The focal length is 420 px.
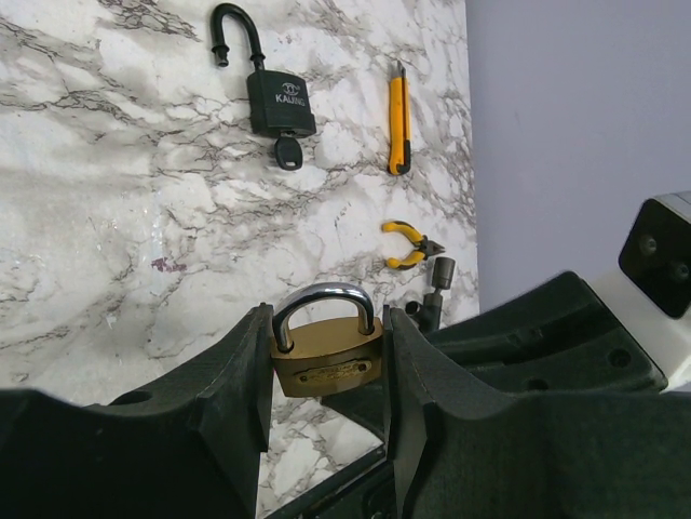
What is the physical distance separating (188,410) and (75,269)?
0.223m

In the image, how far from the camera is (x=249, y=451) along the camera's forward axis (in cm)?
9.7

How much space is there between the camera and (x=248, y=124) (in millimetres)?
348

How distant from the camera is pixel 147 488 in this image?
0.180ft

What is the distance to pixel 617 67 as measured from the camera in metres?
0.646

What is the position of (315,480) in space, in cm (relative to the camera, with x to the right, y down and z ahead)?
(-3.2, 20.3, 39.7)

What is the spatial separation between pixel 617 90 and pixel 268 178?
1.943ft

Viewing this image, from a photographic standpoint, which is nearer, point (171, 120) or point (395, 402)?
point (395, 402)

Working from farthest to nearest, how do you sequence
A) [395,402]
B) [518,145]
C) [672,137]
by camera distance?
[518,145], [672,137], [395,402]

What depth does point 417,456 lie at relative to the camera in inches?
2.60

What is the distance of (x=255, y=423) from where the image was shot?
0.336 ft

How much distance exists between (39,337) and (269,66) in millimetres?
274

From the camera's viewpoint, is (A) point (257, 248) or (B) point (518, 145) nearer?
(A) point (257, 248)

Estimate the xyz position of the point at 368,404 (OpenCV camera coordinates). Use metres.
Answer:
(0.007, 0.052, 0.156)

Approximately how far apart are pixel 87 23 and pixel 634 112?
0.705 meters

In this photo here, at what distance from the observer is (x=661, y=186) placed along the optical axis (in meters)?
0.611

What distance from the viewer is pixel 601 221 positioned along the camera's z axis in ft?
2.150

